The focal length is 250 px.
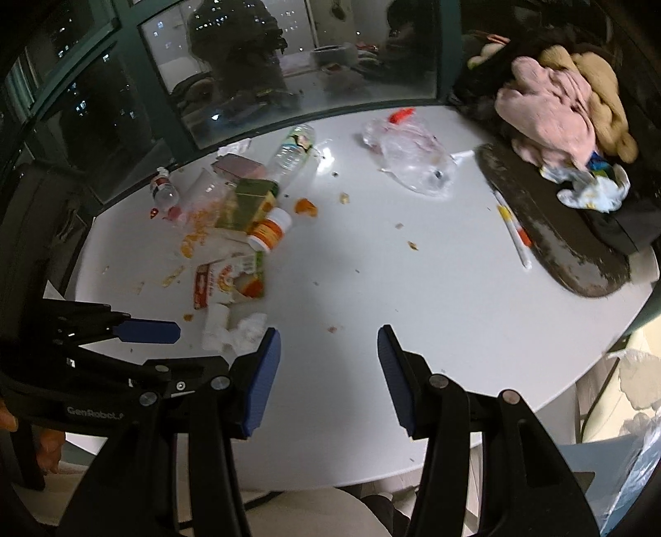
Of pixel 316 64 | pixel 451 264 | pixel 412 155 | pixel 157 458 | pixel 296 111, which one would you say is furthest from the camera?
pixel 296 111

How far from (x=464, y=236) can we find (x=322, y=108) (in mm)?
557

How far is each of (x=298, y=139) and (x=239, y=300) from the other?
1.136 ft

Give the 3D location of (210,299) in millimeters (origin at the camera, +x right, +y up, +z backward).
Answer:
(-172, -38, -342)

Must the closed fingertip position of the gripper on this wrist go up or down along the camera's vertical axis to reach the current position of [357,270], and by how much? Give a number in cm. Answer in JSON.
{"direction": "up", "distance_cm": 4.0}

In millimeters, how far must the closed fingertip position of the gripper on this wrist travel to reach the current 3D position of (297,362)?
180

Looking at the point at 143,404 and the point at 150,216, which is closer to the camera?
the point at 143,404

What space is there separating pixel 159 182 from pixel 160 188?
0.04m

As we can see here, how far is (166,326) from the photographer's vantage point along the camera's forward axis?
0.17 metres

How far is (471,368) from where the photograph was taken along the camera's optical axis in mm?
248

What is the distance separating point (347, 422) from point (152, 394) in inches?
9.10

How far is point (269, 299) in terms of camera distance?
13.57 inches

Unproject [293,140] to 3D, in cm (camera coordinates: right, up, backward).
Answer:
(-7.1, 27.2, -46.5)

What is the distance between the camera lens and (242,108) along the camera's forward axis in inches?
22.54

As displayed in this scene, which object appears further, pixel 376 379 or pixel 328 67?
pixel 328 67

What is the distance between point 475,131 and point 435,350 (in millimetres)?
599

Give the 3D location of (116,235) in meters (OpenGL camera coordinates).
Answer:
(-0.615, 0.109, -0.539)

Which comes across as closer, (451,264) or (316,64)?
(451,264)

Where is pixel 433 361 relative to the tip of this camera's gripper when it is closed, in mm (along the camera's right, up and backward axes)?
(121, -66, -134)

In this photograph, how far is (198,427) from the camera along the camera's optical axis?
5.6 cm

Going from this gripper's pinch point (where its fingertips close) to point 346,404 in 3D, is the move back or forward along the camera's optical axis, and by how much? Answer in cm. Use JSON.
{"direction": "forward", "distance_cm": 12.6}

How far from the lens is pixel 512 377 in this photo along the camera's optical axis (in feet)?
0.75

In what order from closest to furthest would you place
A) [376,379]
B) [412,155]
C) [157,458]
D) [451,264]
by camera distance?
1. [157,458]
2. [376,379]
3. [451,264]
4. [412,155]

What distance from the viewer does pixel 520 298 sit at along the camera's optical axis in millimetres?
278

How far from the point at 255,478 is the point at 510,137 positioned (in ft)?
2.52

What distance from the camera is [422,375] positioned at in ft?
0.27

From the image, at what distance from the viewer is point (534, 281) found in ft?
0.93
